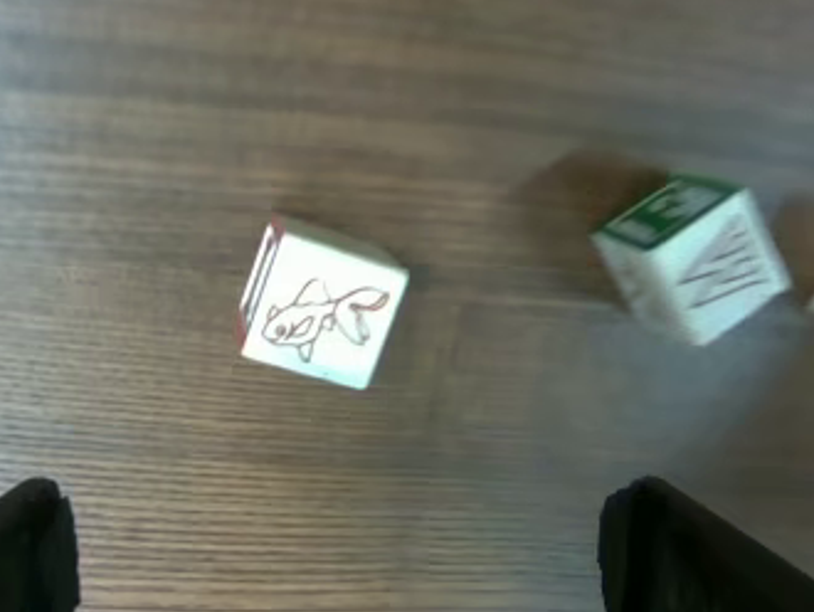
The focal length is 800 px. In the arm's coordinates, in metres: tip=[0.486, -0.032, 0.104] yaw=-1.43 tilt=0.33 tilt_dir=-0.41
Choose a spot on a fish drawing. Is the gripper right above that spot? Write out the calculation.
Fish drawing: pixel (319, 312)
Spot straight below the gripper: (280, 327)
Gap right in the picture: about 0.008 m
Gap up in the picture: about 0.003 m
Picture right, in the arm's axes = (cos(yaw), sin(yaw)) = (cos(-1.43), sin(-1.43)) = (0.140, -0.990)
Picture up, in the arm's axes = (-sin(yaw), cos(yaw)) = (0.990, 0.140)
Move = gap right * picture right + gap up * picture up = 0.008 * (0.140, -0.990) + 0.003 * (0.990, 0.140) = (0.004, -0.007) m
New position = tip + move = (0.486, -0.032) + (0.004, -0.007) = (0.490, -0.039) m
Distance to move = sqrt(0.004^2 + (-0.007)^2) = 0.008 m
Lined up (within 0.02 m)? 0.008 < 0.02, so yes
